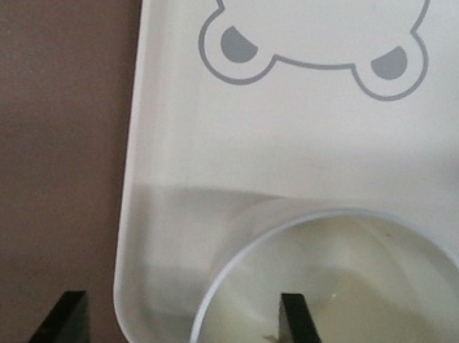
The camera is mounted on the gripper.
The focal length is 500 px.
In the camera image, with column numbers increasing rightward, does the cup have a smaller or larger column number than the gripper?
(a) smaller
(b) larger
b

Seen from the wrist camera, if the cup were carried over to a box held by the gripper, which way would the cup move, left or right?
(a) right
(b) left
b

